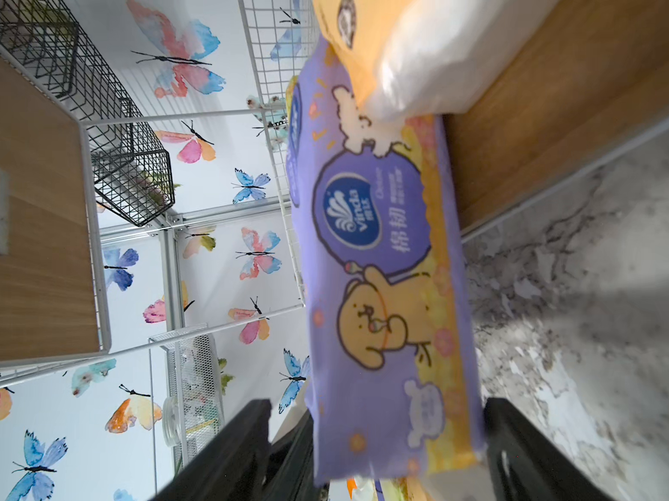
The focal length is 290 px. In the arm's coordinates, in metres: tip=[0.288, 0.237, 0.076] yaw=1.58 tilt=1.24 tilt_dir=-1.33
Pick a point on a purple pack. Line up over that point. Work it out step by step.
Purple pack: at (394, 403)
Where the gripper would land: (544, 352)
Error right in the image ~ 0.005 m (measured parallel to the ground, though from here the point appears left of the landing spot)
Error up in the image ~ 0.017 m (measured parallel to the ground, though from here the point appears below the landing spot)
Image right, in the arm's axes = (cos(yaw), sin(yaw)) = (cos(1.58), sin(1.58)) = (-0.009, 1.000)
Image up, in the arm's axes = (-sin(yaw), cos(yaw)) = (-1.000, -0.009)
Move = error right * image right + error up * image up = 0.005 * (-0.009, 1.000) + 0.017 * (-1.000, -0.009) = (-0.017, 0.005) m
Target = tip + move = (0.288, 0.237) + (-0.017, 0.005) = (0.271, 0.242) m
Length of the move = sqrt((-0.017)**2 + 0.005**2) = 0.018 m
Lined up before the move (within 0.02 m)? 0.018 < 0.02, so yes
